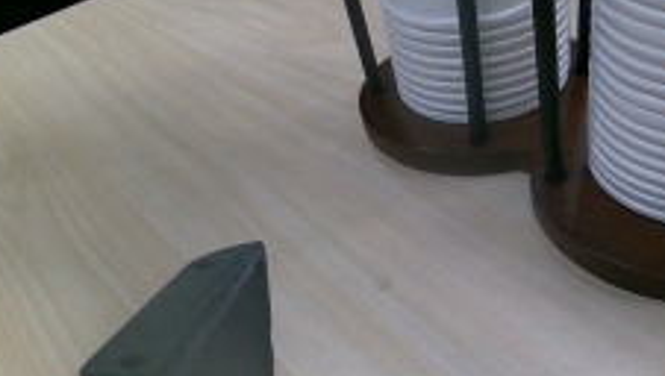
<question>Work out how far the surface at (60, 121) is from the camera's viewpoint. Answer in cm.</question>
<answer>About 37.2 cm.</answer>
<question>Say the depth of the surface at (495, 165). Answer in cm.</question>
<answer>About 24.2 cm.</answer>
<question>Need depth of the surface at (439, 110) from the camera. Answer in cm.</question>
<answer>About 25.6 cm.</answer>
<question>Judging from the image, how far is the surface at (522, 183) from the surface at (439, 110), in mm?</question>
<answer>About 45 mm.</answer>
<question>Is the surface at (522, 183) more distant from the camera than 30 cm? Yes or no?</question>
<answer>No.</answer>
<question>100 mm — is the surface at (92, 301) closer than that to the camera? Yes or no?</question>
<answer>No.</answer>
